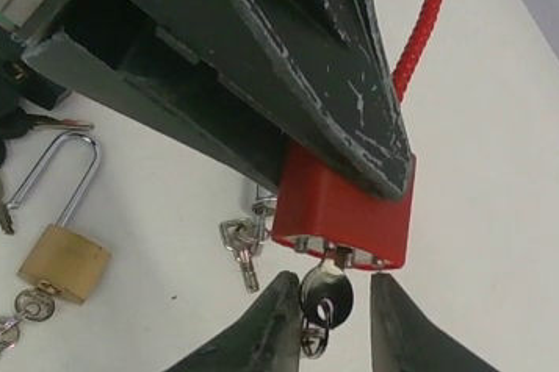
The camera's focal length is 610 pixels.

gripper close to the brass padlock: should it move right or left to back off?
Right

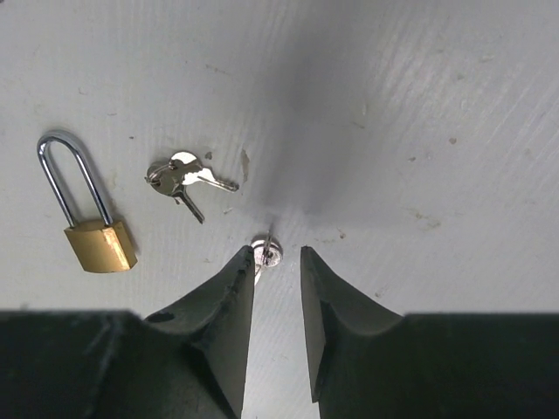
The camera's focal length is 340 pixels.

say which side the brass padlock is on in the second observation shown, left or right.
Left

